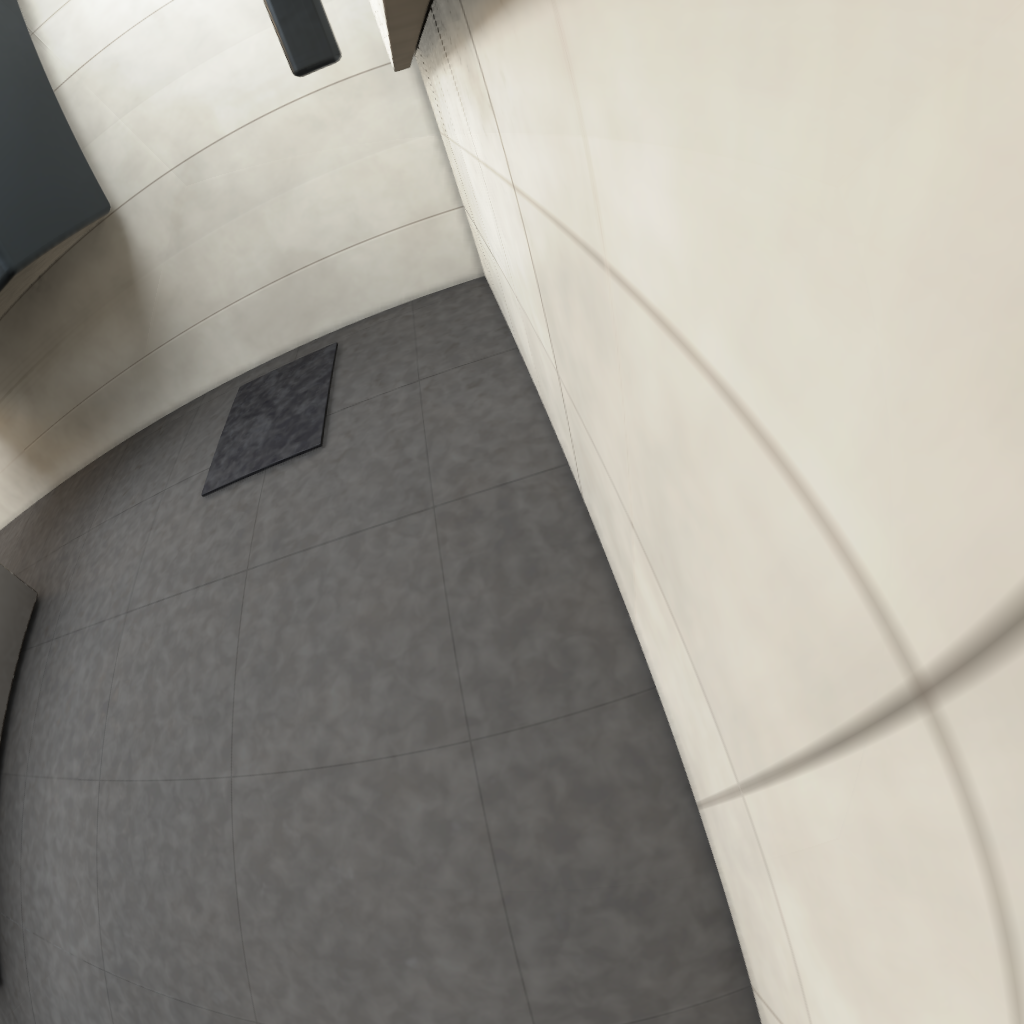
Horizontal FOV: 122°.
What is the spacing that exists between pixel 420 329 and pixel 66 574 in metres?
1.670

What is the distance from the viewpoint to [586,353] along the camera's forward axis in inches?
18.07

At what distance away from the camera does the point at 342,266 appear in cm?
155.3

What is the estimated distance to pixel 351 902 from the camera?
21.81 inches

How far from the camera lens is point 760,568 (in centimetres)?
21.2

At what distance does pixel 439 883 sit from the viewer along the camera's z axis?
22.08 inches

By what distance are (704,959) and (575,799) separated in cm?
31.8

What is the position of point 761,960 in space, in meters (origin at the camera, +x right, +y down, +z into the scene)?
(0.273, 0.491, 0.312)

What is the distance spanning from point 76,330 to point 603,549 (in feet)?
7.277

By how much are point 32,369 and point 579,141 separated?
8.325 feet

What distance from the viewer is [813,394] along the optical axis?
13.0 centimetres

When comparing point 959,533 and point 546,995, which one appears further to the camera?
point 546,995

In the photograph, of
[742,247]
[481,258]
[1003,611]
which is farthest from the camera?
[481,258]

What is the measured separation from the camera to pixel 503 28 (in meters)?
0.241

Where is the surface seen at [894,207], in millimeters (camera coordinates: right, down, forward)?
(84, -67, 67)

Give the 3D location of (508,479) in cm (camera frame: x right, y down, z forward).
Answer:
(-0.7, -6.9, 101.8)

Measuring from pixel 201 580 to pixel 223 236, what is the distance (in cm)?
122.4

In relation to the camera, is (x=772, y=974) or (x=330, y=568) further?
(x=330, y=568)

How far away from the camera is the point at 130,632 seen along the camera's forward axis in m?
1.016

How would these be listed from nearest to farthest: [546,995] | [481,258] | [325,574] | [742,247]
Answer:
[742,247] → [546,995] → [325,574] → [481,258]

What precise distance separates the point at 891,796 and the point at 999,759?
0.225ft

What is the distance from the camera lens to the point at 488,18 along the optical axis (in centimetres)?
25.8

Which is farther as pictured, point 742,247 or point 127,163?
point 127,163
